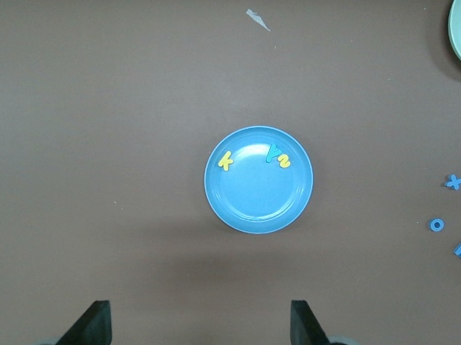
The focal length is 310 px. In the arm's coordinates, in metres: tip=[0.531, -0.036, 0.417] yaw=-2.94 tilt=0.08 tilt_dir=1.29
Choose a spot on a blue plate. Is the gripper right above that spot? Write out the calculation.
Blue plate: at (258, 172)
Going straight down, the gripper lands at: (223, 191)
Gap right in the image ≈ 0.065 m
Gap up in the image ≈ 0.034 m
Image right, in the arm's axes = (cos(yaw), sin(yaw)) = (cos(-2.94), sin(-2.94)) = (-0.980, -0.200)
Image up, in the arm's axes = (-sin(yaw), cos(yaw)) = (0.200, -0.980)
Move = gap right × image right + gap up × image up = 0.065 × (-0.980, -0.200) + 0.034 × (0.200, -0.980) = (-0.057, -0.046) m
New position = tip + move = (0.531, -0.036) + (-0.057, -0.046) = (0.474, -0.082) m
Length of the move = √((-0.057)² + (-0.046)²) = 0.073 m
Lined up (within 0.02 m)? 0.073 ≥ 0.02, so no
